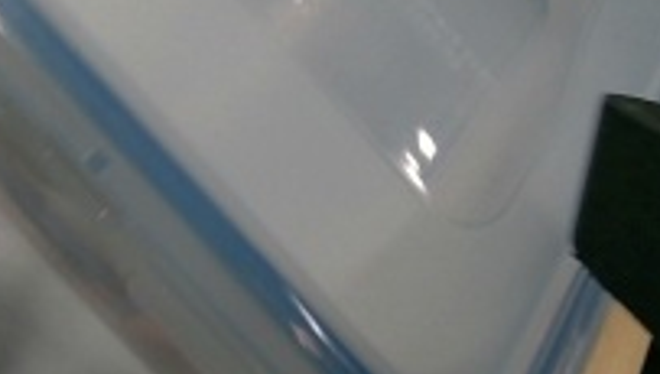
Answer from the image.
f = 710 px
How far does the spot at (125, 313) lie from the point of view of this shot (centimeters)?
13.3 centimeters
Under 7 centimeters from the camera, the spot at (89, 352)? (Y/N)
N
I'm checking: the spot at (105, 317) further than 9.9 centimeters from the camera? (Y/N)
Y
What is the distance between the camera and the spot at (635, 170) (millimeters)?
95 millimeters
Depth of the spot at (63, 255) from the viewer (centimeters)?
12.5 centimeters
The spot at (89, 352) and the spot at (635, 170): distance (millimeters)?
98 millimeters
